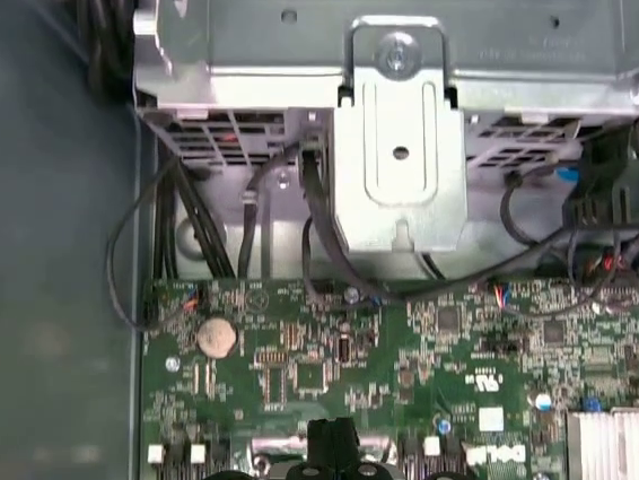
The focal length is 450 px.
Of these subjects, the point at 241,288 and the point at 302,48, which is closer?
the point at 302,48

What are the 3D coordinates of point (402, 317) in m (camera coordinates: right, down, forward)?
(0.045, 0.042, 0.242)

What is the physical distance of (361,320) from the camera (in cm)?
24.0

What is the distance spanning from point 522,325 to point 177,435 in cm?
19.3

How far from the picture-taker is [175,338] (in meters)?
0.233

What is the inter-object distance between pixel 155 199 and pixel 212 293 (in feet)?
0.217

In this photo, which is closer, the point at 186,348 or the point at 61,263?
the point at 61,263

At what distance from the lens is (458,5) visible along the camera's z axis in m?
0.171

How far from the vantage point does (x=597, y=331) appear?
24.7cm

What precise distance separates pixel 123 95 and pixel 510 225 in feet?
0.649

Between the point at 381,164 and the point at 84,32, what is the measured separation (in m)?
0.114

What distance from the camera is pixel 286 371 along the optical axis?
23.5 centimetres

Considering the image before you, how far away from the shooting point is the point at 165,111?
6.57 inches

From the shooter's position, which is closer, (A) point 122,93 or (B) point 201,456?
(A) point 122,93

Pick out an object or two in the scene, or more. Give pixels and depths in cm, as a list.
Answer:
- metal cage (396,145): 16.5 cm
- green motherboard (317,360): 23.7 cm

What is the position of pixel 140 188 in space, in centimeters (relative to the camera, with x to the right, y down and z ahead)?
(-9.3, -2.7, 23.1)

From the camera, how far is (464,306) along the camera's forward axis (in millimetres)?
244

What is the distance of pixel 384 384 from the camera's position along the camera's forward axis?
238 millimetres
